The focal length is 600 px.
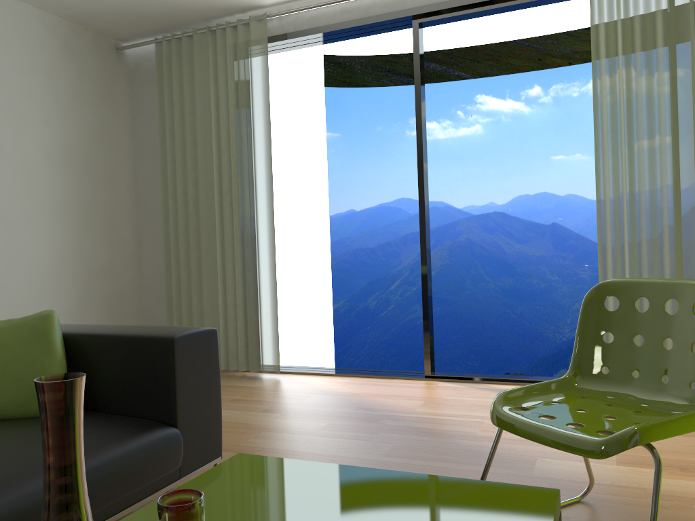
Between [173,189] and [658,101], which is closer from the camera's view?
[658,101]

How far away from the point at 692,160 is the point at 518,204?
657cm

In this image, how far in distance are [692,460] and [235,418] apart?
2.14 m

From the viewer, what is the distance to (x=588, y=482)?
2.03 m

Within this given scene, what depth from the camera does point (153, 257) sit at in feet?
16.1

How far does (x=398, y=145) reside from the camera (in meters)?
10.2

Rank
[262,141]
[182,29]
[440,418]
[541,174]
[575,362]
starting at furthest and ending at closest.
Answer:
1. [541,174]
2. [182,29]
3. [262,141]
4. [440,418]
5. [575,362]

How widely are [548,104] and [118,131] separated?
7060 mm

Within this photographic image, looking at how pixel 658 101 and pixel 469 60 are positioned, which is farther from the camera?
pixel 469 60

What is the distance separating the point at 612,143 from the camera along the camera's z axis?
3.42 meters

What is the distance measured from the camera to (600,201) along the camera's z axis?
349cm

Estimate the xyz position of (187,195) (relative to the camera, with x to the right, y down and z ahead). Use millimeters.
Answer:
(-1229, -504, 4629)

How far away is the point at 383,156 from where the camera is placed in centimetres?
1023

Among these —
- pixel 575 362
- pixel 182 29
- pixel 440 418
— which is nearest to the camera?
pixel 575 362

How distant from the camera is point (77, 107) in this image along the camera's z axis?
4437mm

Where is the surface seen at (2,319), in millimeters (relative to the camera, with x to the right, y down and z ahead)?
(-2200, 374, 3836)

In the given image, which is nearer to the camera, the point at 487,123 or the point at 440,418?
the point at 440,418

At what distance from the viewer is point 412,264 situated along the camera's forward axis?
10212 millimetres

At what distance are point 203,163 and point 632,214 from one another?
2.95m

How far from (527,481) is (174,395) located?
51.5 inches

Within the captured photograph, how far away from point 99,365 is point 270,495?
1.03 metres

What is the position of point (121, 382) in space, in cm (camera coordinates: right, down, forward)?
(-76, 41, 202)

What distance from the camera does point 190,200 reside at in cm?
457
